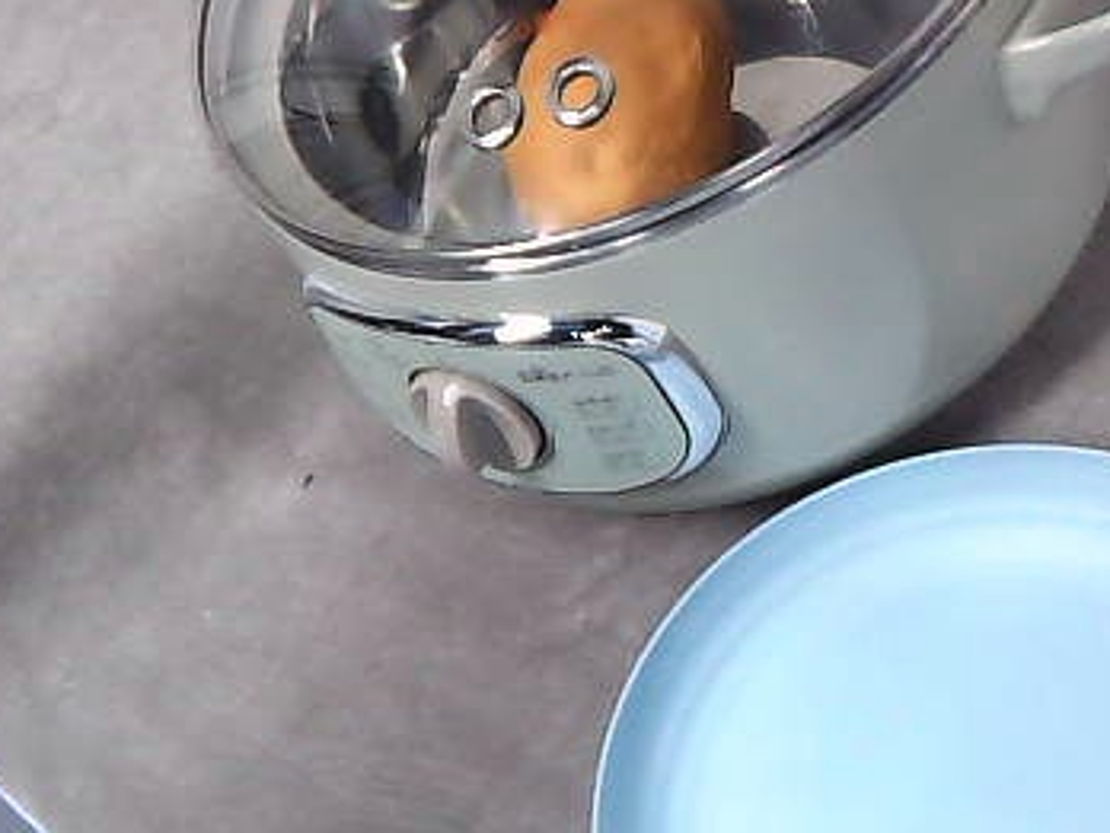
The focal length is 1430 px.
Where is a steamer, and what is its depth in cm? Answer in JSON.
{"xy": [869, 247], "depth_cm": 34.4}
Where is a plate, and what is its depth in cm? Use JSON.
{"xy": [1025, 796], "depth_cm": 36.9}
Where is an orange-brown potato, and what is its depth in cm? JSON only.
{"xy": [620, 84], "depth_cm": 38.9}
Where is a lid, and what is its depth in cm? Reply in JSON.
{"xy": [358, 59], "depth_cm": 45.4}
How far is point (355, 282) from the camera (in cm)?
37.4
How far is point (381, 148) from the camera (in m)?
0.451
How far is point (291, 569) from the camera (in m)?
0.503
